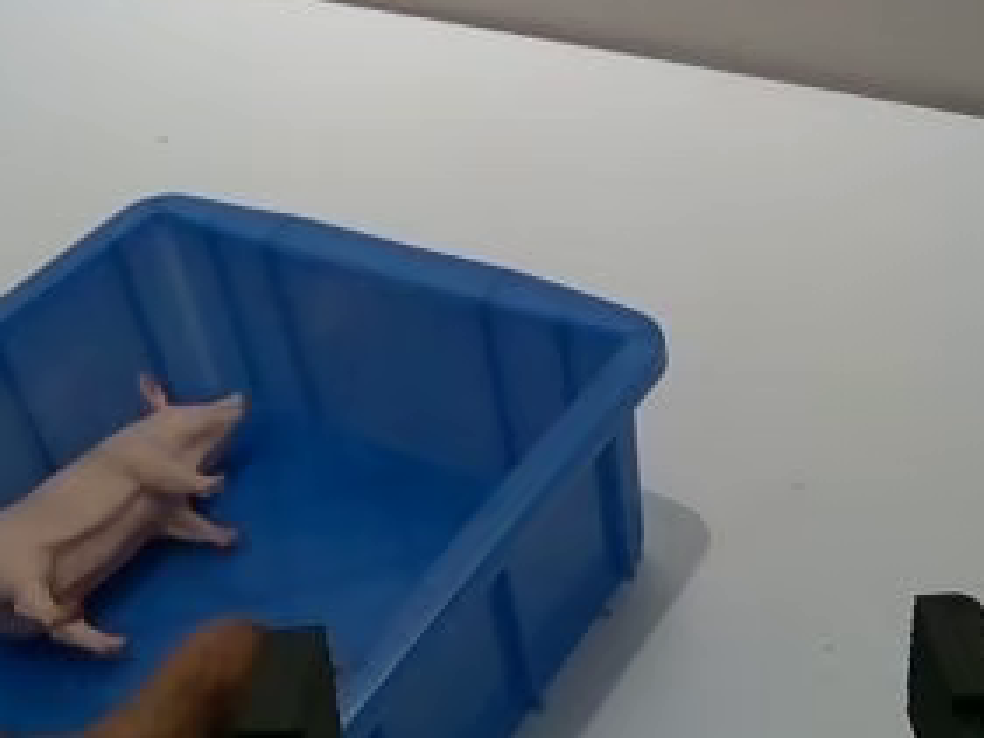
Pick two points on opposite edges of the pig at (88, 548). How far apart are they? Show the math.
Physical size: about 9.1 cm
Edge pixels: (3, 631), (242, 400)
Size in the image = sqrt((242 - 3)^2 + (631 - 400)^2) = 332 px
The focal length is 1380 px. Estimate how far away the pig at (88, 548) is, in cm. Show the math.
Distance = focal length * physical size / size in the image = 1380 * 9.1 / 332 = 37.8 cm
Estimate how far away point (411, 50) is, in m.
0.636
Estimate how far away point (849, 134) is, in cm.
53.5
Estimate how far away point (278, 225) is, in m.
0.394
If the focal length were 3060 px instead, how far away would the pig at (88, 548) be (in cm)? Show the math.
Distance = focal length * physical size / size in the image = 3060 * 9.1 / 332 = 83.9 cm
